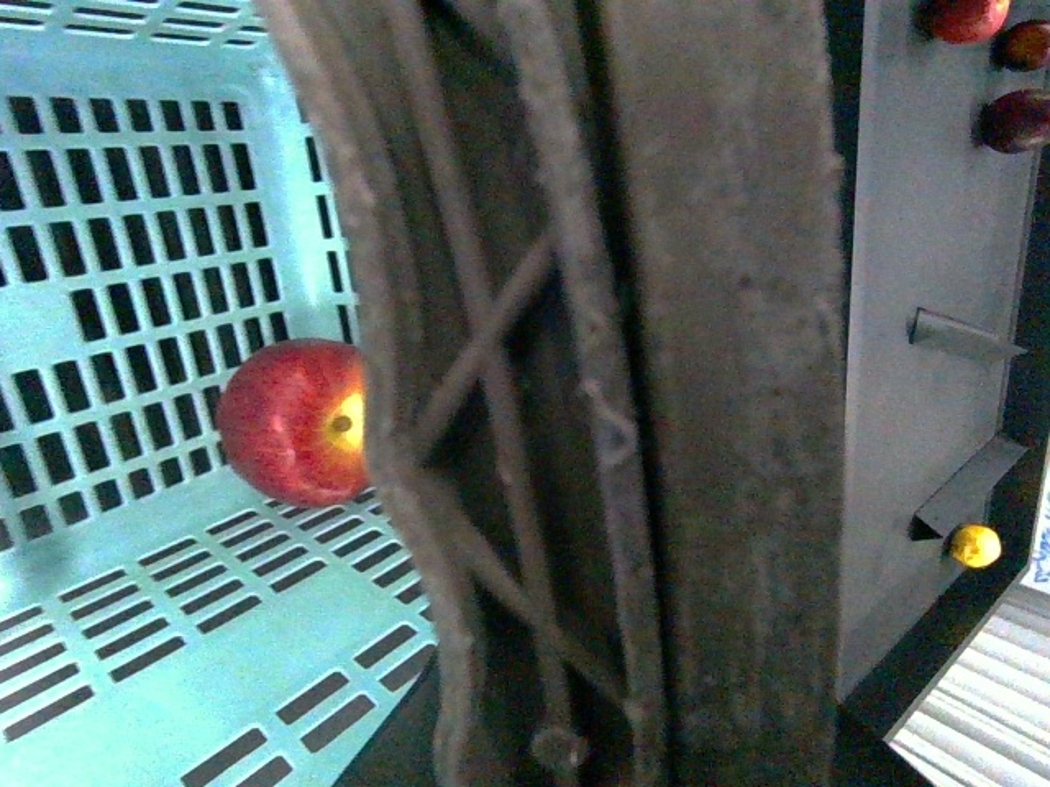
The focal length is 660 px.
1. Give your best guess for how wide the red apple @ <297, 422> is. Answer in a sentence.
A grasp on the red apple @ <297, 422> requires a jaw opening of about 0.054m.
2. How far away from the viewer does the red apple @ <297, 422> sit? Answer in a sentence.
The camera is separated from the red apple @ <297, 422> by 0.264m.
